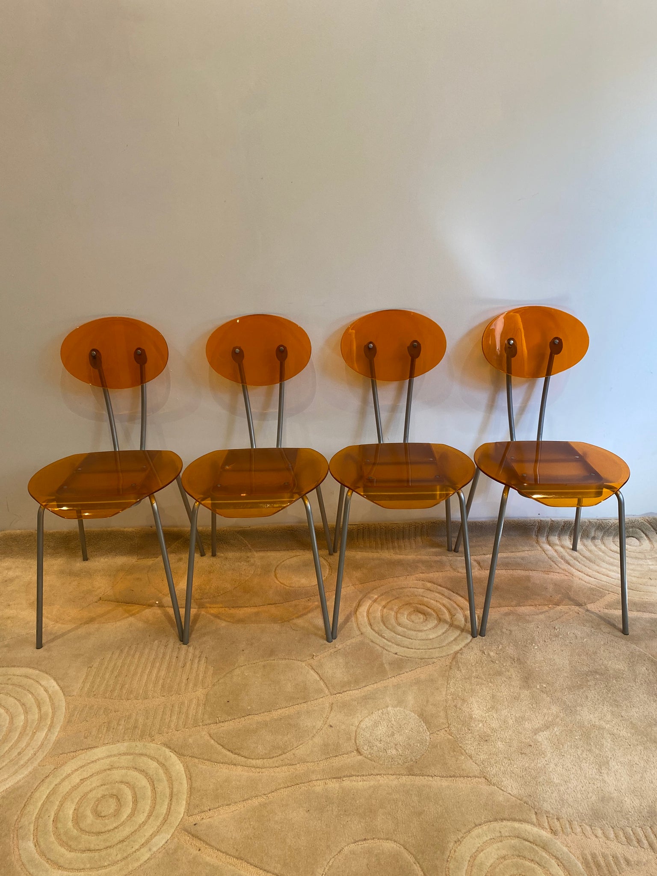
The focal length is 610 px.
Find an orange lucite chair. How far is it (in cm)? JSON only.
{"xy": [400, 460], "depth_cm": 173.8}
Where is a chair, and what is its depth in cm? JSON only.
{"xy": [253, 463], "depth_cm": 173.4}
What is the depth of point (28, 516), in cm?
202.6
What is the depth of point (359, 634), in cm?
166.8
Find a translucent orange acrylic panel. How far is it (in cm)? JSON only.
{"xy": [554, 470], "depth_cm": 165.6}
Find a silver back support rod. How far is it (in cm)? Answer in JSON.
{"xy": [546, 383], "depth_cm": 183.9}
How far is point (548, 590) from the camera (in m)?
1.832
